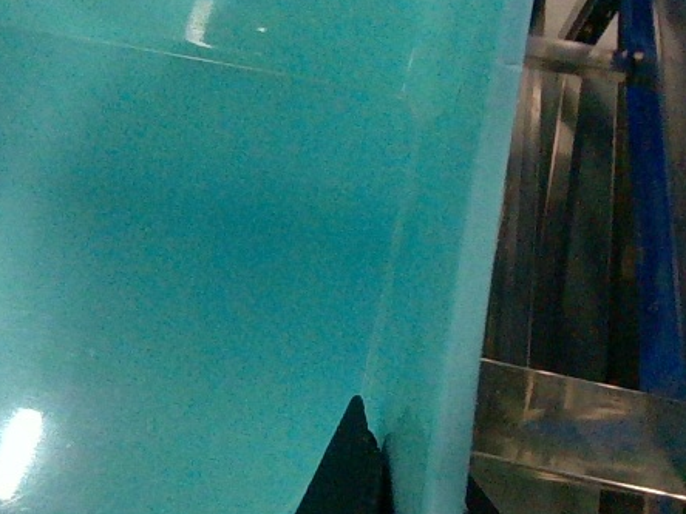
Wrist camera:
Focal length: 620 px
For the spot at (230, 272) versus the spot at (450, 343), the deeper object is the spot at (230, 272).
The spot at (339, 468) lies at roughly 0.079 meters from the camera.
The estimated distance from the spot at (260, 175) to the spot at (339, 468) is 0.120 meters.
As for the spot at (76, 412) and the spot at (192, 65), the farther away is the spot at (192, 65).
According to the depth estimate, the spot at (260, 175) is 0.185 meters from the camera.
